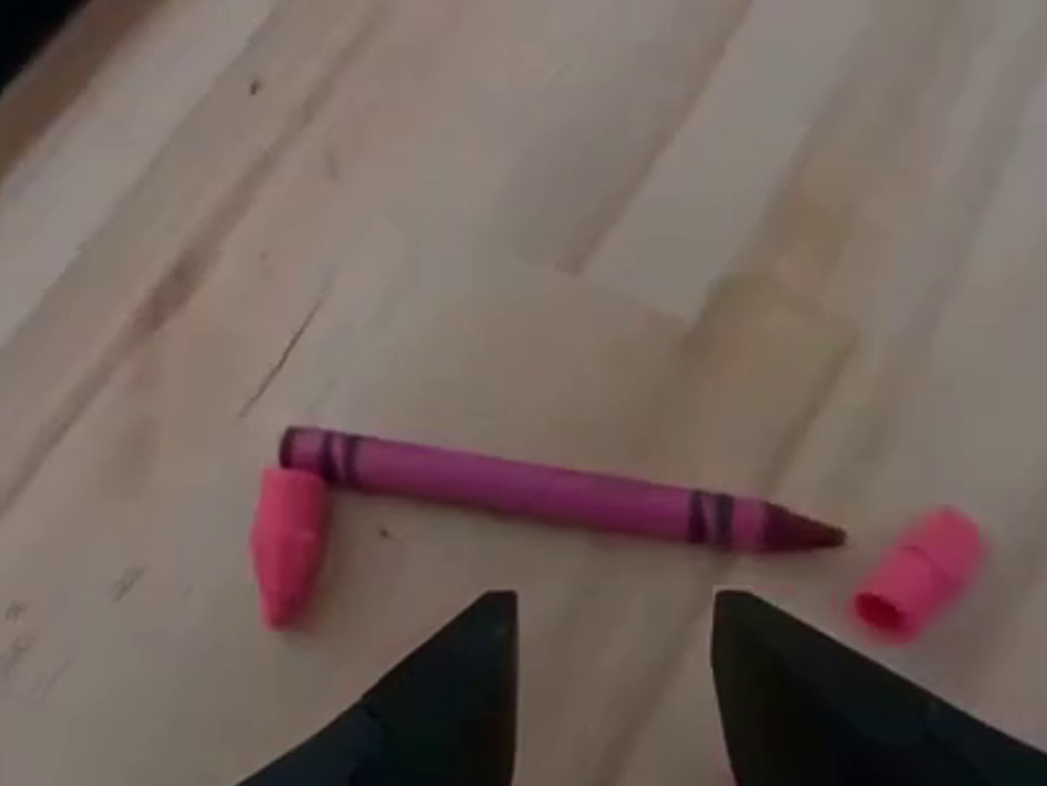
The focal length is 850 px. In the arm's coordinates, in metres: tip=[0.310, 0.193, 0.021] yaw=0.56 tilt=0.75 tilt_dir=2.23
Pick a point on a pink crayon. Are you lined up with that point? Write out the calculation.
Pink crayon: at (552, 492)
Spot straight below the gripper: (630, 659)
Gap right in the image ≈ -0.012 m
Gap up in the image ≈ 0.025 m
Image right, in the arm's axes = (cos(yaw), sin(yaw)) = (cos(0.56), sin(0.56)) = (0.847, 0.531)
Image up, in the arm's axes = (-sin(yaw), cos(yaw)) = (-0.531, 0.847)
Move = gap right * image right + gap up * image up = -0.012 * (0.847, 0.531) + 0.025 * (-0.531, 0.847) = (-0.023, 0.015) m
Target = tip + move = (0.310, 0.193) + (-0.023, 0.015) = (0.287, 0.208) m
Distance to move = sqrt((-0.023)^2 + 0.015^2) = 0.027 m
Lined up (within 0.02 m)? 0.027 >= 0.02, so no
